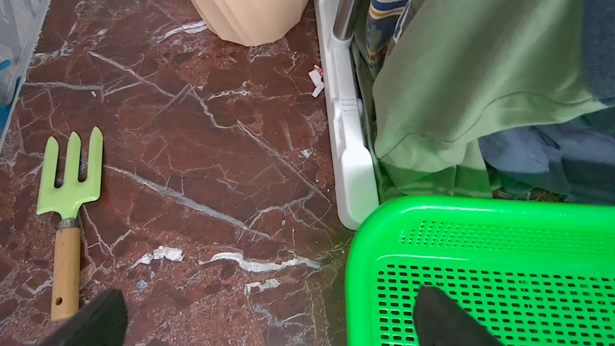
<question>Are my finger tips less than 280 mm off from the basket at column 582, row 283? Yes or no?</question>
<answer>no</answer>
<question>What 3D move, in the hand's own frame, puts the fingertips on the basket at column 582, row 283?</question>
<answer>right by 313 mm, down by 176 mm, forward by 145 mm</answer>
